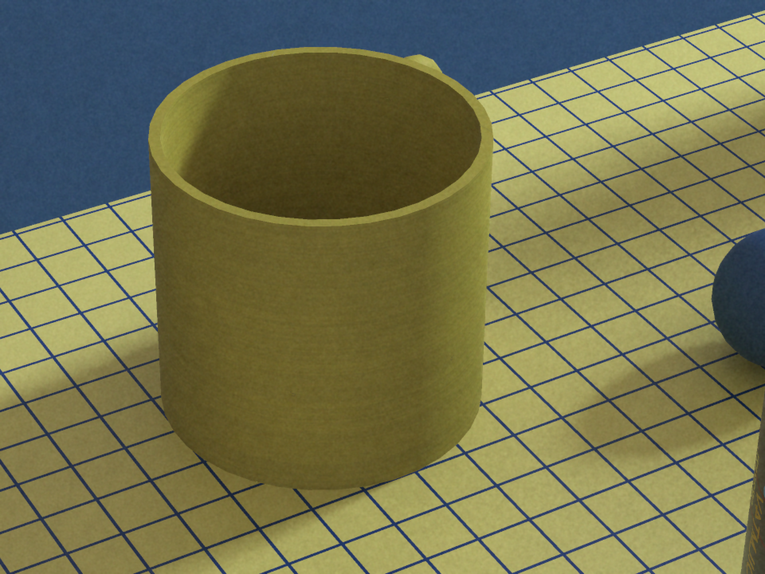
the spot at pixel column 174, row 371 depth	627 mm
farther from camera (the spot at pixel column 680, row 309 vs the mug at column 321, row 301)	The spot at pixel column 680, row 309
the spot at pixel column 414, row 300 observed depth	595 mm
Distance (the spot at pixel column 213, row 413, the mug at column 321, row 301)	52 mm
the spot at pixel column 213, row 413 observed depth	618 mm
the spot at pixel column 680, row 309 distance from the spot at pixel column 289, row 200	118 mm
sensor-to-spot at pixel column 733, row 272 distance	650 mm
